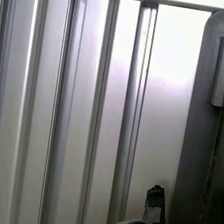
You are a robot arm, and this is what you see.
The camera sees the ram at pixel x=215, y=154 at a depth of 16.0 cm.
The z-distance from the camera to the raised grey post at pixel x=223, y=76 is 14.6 cm.
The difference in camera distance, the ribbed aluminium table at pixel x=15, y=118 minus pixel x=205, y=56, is 2.9 cm.
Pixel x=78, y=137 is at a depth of 18.4 cm.
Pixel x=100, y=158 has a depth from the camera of 18.2 cm.
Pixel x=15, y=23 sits 18.7 cm from the camera.
